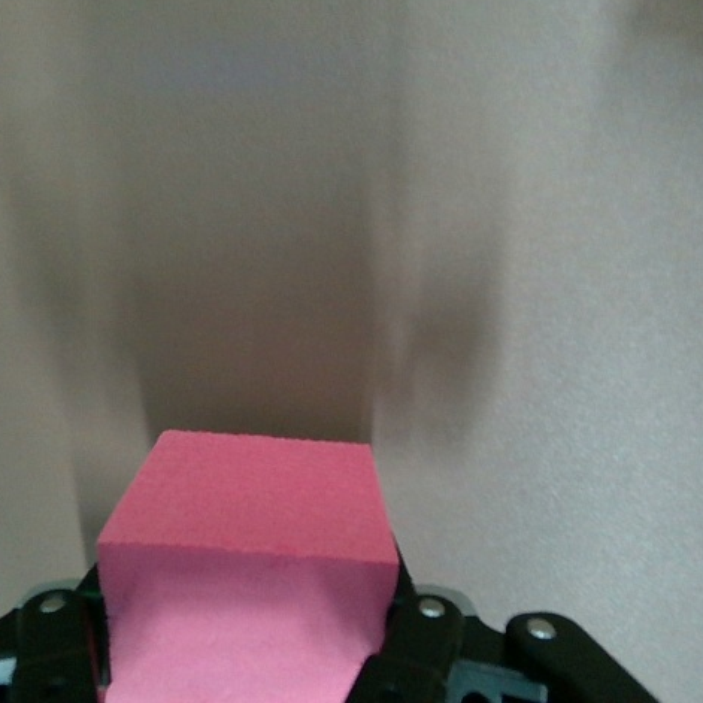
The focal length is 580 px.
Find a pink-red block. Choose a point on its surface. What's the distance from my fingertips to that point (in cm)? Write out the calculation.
Where the fingertips would meet: at (257, 569), depth ≈ 16.4 cm
Pink-red block: at (248, 561), depth ≈ 11.5 cm
Ahead = object depth - fingertip depth = 11.5 - 16.4 = -4.9 cm
Right of the fingertips ≈ 0.1 cm
Down from the fingertips ≈ -2.0 cm
Total distance = √(ahead² + right² + down²) = √((-4.9)² + 0.1² + (-2.0)²) = 5.3 cm
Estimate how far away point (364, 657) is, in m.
0.120
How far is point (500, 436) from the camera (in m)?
0.166
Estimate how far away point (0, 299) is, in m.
0.200
